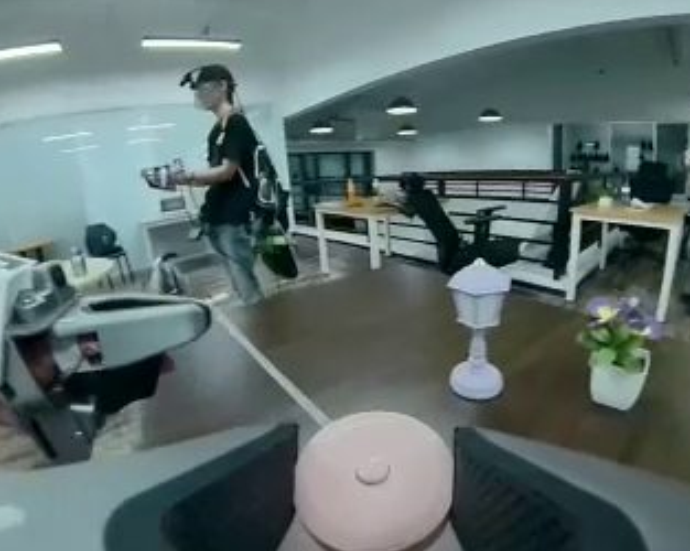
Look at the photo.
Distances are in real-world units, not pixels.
Point (197,16) lies at a distance from point (314,530) of about 548 cm.
For point (197,16) versus point (382,366), closer to the camera is point (382,366).
Along the camera's viewing axis, point (680,325) is 166 cm out.
The camera sees point (289,16) at a depth of 418 cm.
Weighing point (314,530) against point (613,395) for camera distance, the nearer is point (314,530).
The depth of point (547,14) is 192 cm.
The vector from point (613,395) to point (680,325) has a length of 240 cm.
